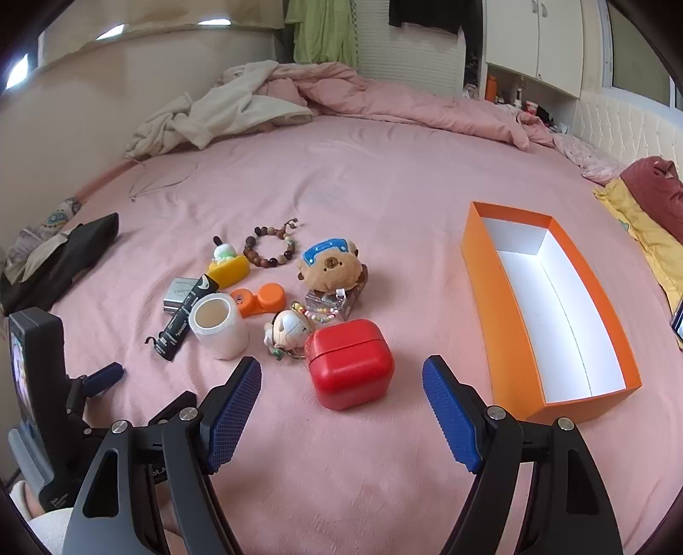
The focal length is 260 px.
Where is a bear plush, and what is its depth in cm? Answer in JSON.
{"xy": [331, 267], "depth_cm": 21.8}
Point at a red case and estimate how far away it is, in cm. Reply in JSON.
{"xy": [349, 357], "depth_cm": 15.4}
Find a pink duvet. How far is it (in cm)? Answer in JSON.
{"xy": [371, 478], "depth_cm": 13.9}
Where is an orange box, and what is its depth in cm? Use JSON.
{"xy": [558, 349], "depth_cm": 19.3}
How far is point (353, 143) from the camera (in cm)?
60.4
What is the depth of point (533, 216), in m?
0.26
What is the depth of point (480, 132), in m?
0.73
